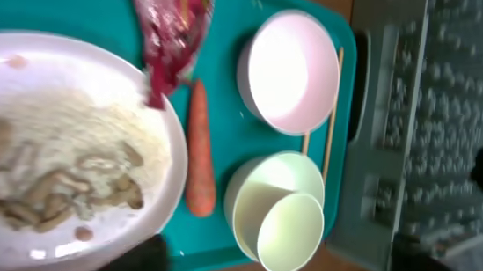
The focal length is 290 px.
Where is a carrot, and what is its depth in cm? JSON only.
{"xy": [200, 186], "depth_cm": 26.5}
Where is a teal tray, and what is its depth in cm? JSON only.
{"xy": [90, 15], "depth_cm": 21.9}
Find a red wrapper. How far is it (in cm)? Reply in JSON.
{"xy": [174, 10], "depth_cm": 23.9}
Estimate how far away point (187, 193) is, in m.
0.267
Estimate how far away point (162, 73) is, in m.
0.232
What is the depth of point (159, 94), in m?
0.233
